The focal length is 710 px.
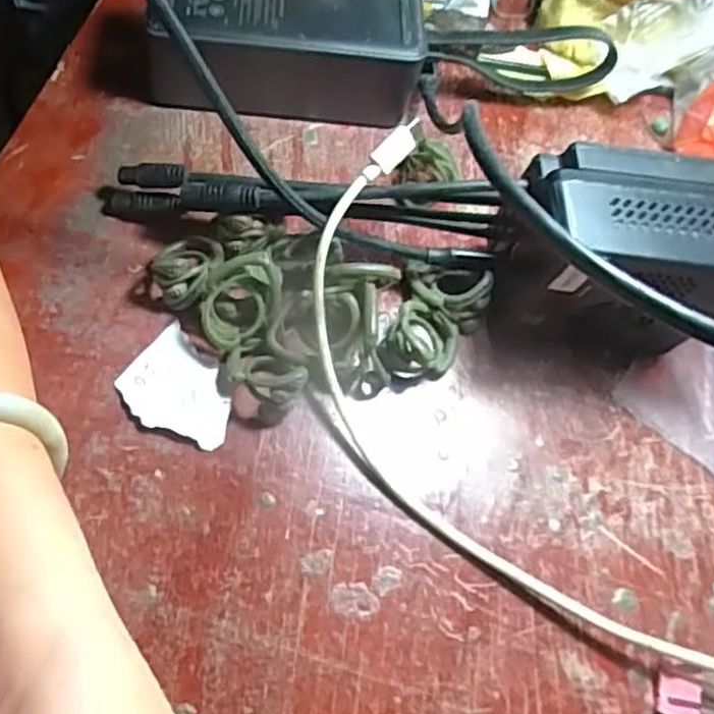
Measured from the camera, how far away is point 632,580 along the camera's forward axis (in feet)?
0.956

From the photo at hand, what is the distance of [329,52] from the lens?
319 millimetres

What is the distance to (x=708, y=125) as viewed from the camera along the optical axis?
0.359 metres

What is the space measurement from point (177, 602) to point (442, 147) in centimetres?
24.4

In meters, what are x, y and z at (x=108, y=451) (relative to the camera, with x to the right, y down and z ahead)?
(-0.095, 0.036, 0.268)

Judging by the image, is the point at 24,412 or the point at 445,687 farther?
the point at 445,687

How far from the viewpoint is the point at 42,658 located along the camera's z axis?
165 mm

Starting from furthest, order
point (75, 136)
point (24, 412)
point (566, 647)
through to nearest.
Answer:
point (75, 136), point (566, 647), point (24, 412)

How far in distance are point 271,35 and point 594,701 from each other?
0.289 m

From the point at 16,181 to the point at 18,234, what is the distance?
0.104 ft

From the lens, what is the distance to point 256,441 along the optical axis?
281 millimetres

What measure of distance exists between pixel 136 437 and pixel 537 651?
160 mm

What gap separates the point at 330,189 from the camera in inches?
11.29

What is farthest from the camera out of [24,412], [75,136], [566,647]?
[75,136]

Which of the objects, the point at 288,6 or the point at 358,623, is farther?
the point at 288,6

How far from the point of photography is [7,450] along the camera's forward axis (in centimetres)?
19.9

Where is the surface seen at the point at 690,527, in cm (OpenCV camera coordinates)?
(12.3, 6.2, 30.5)

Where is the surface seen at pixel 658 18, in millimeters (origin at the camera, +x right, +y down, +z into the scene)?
(153, -175, 370)

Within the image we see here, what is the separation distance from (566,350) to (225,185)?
6.41 inches

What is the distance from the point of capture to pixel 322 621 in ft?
0.857

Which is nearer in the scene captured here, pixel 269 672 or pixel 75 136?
pixel 269 672

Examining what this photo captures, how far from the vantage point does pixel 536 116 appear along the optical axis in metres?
0.391
